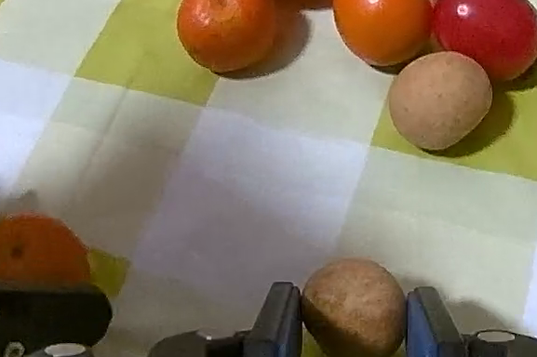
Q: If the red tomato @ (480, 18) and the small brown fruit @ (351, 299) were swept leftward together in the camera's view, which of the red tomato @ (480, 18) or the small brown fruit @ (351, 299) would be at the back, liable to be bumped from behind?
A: the red tomato
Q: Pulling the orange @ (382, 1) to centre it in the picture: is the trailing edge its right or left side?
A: right
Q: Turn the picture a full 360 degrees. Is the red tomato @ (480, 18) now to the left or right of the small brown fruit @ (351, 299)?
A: right
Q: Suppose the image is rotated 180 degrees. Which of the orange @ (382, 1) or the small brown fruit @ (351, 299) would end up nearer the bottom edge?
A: the orange
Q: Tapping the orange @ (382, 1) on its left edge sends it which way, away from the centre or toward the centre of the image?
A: away from the centre
